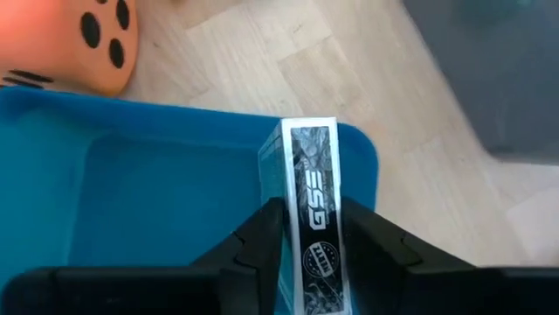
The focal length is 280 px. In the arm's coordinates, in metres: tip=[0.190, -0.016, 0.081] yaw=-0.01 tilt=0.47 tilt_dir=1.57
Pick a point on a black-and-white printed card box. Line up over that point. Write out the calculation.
Black-and-white printed card box: pixel (312, 197)
Where the gripper would land: (308, 207)
Gap right in the image ≈ 0.000 m
Gap up in the image ≈ 0.004 m
Image right, in the arm's axes = (cos(yaw), sin(yaw)) = (cos(-0.01), sin(-0.01)) = (1.000, -0.010)
Image up, in the arm's axes = (-sin(yaw), cos(yaw)) = (0.010, 1.000)
Move = gap right * image right + gap up * image up = 0.000 * (1.000, -0.010) + 0.004 * (0.010, 1.000) = (0.000, 0.004) m
Goal = tip + move = (0.190, -0.016) + (0.000, 0.004) = (0.190, -0.012) m
Length of the move = sqrt(0.000^2 + 0.004^2) = 0.004 m
Lined up already (within 0.02 m)? 0.004 < 0.02, so yes
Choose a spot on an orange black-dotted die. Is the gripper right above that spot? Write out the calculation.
Orange black-dotted die: pixel (65, 39)
Where the gripper would land: (308, 207)
Gap right in the image ≈ -0.110 m
Gap up in the image ≈ 0.075 m
Image right, in the arm's axes = (cos(yaw), sin(yaw)) = (cos(-0.01), sin(-0.01)) = (1.000, -0.010)
Image up, in the arm's axes = (-sin(yaw), cos(yaw)) = (0.010, 1.000)
Move = gap right * image right + gap up * image up = -0.110 * (1.000, -0.010) + 0.075 * (0.010, 1.000) = (-0.109, 0.076) m
Goal = tip + move = (0.190, -0.016) + (-0.109, 0.076) = (0.081, 0.060) m
Length of the move = sqrt((-0.109)^2 + 0.076^2) = 0.133 m
Lined up (within 0.02 m)? 0.133 >= 0.02, so no
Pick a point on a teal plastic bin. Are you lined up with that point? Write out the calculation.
Teal plastic bin: pixel (149, 187)
Where the gripper would land: (308, 207)
Gap right in the image ≈ -0.100 m
Gap up in the image ≈ 0.008 m
Image right, in the arm's axes = (cos(yaw), sin(yaw)) = (cos(-0.01), sin(-0.01)) = (1.000, -0.010)
Image up, in the arm's axes = (-sin(yaw), cos(yaw)) = (0.010, 1.000)
Move = gap right * image right + gap up * image up = -0.100 * (1.000, -0.010) + 0.008 * (0.010, 1.000) = (-0.100, 0.009) m
Goal = tip + move = (0.190, -0.016) + (-0.100, 0.009) = (0.090, -0.007) m
Length of the move = sqrt((-0.100)^2 + 0.009^2) = 0.100 m
Lined up (within 0.02 m)? 0.100 >= 0.02, so no
